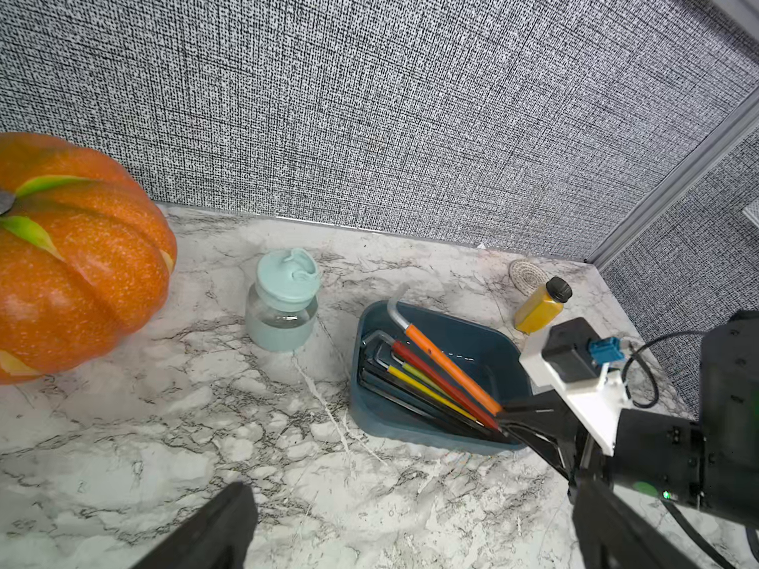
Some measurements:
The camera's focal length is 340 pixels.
After a 20 centimetres push forward along its pointing axis, is the end effector still shy of the pumpkin at (31,259)?
no
To get the tool pointing straight at the pumpkin at (31,259), which way do I go and by how much? Roughly is fine. Say it as you would aloud.
left twenty-eight centimetres / up one centimetre
So is the jar at (283,307) left of the fingers, or right of them?
left
Estimate the camera's range to the jar at (283,307). Roughly is fine. Say it as you would aloud.
thirty-five centimetres
